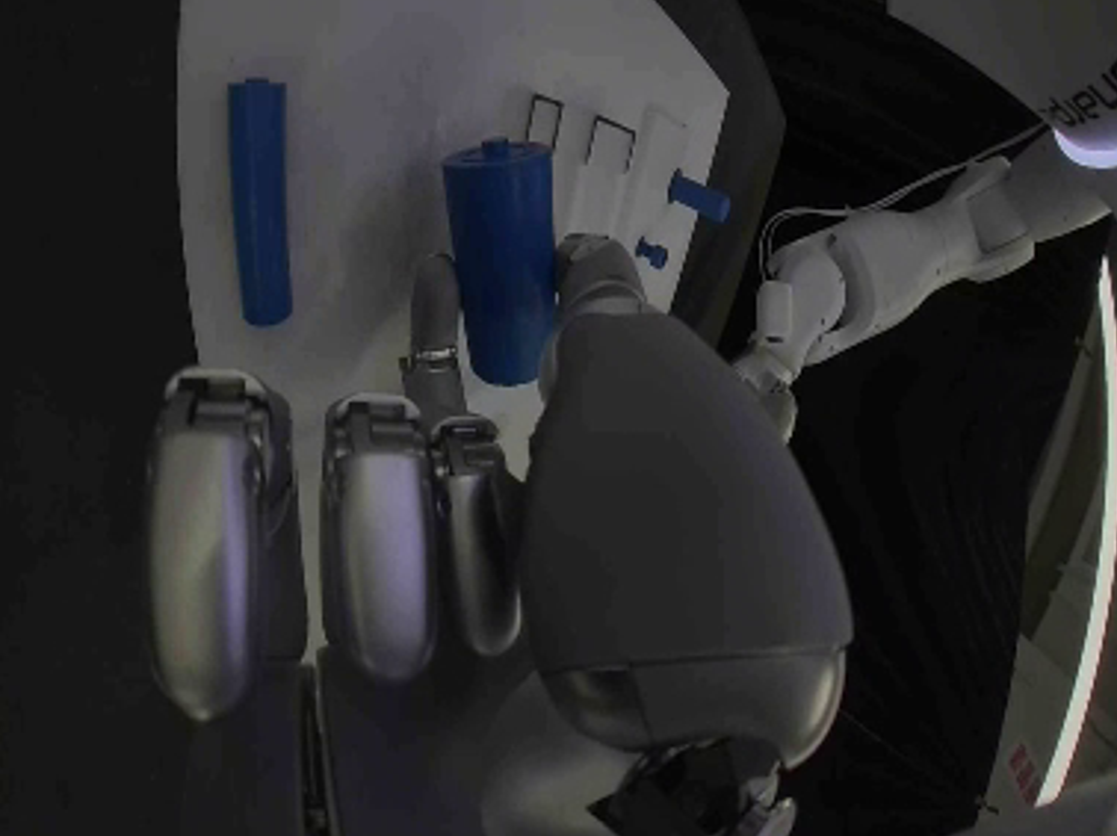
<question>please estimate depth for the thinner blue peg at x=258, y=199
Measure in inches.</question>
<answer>Roughly 3.2 inches from the viewpoint.</answer>
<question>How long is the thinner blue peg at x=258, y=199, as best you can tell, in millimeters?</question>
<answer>Around 50 millimeters long.</answer>
